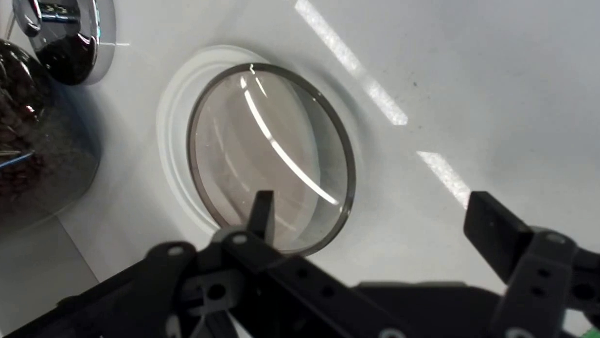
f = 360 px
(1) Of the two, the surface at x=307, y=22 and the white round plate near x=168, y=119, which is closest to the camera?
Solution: surface at x=307, y=22
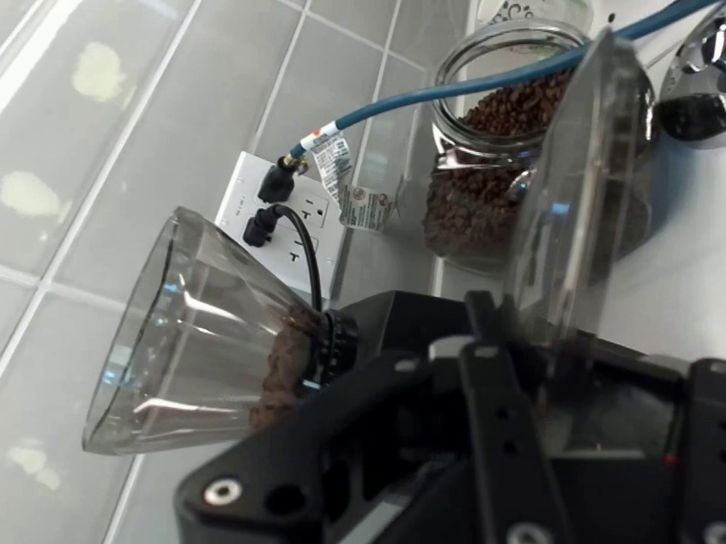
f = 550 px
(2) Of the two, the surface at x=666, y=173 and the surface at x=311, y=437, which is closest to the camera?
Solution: surface at x=311, y=437
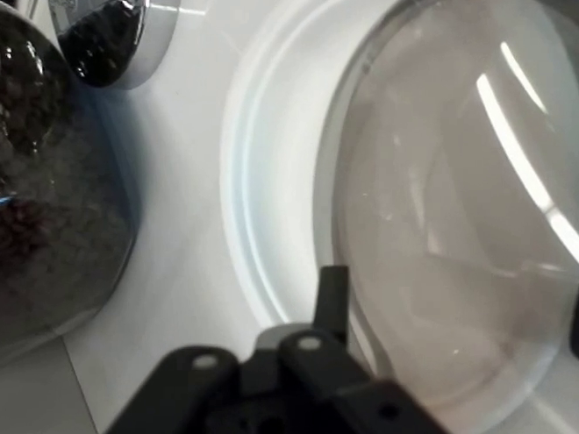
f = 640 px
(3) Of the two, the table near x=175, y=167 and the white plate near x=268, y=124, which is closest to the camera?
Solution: white plate
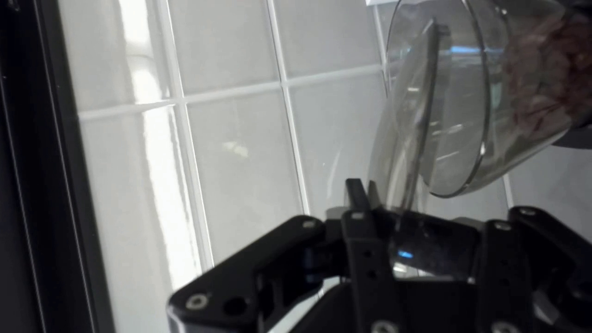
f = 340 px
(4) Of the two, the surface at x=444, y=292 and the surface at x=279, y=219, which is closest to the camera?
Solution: surface at x=444, y=292
